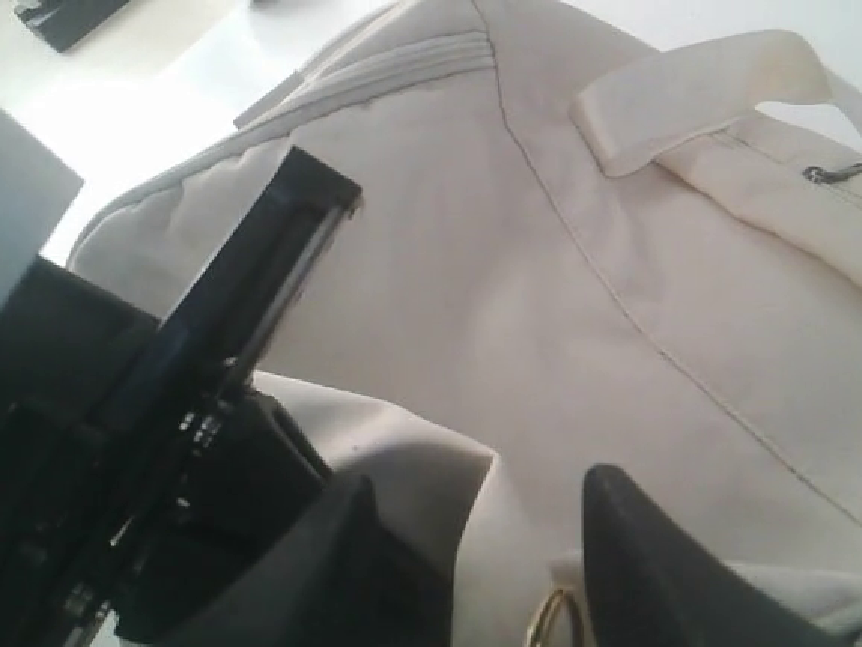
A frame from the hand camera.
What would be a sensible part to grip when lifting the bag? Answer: The fabric loop at its top
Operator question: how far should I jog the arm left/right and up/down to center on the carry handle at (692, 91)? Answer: 10.5 cm to the right / 5.6 cm up
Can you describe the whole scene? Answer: A cream-coloured bag with stitched seams, a fabric loop and a zip fills most of the view. Black mechanical parts reach in from the left and bottom edges. The background at the top is bright and pale, with a dark object in the top left corner.
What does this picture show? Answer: A close-up view of a pale fabric bag with black gripper parts in the foreground.
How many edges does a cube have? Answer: Twelve
